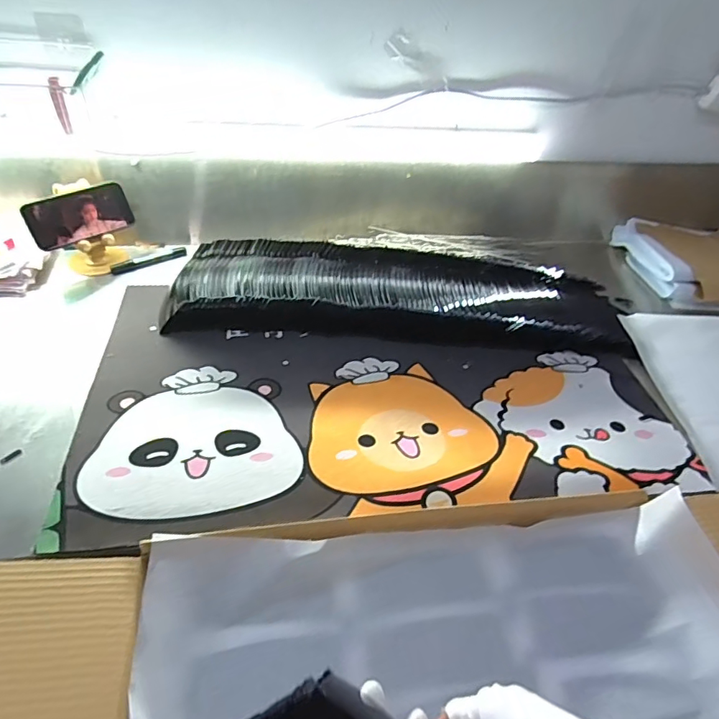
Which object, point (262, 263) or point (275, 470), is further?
point (262, 263)

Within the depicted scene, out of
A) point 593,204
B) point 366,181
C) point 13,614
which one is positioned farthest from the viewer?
point 593,204

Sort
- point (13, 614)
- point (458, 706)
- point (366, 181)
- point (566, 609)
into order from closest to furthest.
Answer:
point (458, 706) → point (13, 614) → point (566, 609) → point (366, 181)

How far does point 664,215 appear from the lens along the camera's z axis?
4.204 ft

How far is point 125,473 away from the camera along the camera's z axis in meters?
0.58

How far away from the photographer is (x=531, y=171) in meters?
1.22

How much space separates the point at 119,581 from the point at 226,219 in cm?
69.8

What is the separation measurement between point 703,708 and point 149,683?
1.699 ft

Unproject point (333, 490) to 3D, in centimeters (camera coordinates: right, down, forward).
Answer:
(-3.1, 15.4, 57.9)

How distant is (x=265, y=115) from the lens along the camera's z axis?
93.1 cm

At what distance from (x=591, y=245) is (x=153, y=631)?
1099mm

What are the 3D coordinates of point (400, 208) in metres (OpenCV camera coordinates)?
(0.085, -0.312, 1.014)

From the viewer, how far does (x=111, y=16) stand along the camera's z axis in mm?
794

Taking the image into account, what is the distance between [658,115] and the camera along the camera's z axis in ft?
3.22

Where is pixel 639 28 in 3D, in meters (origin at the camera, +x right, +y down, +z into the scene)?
(0.459, -0.543, 0.806)

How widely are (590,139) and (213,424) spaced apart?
928 millimetres

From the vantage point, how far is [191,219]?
960 mm

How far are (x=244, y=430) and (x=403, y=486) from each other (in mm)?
215

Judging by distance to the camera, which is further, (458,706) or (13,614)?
(13,614)

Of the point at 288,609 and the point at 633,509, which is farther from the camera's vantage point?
the point at 633,509

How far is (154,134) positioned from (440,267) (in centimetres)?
59.6

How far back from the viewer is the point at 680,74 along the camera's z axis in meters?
0.91

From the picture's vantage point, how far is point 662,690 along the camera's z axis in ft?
1.59
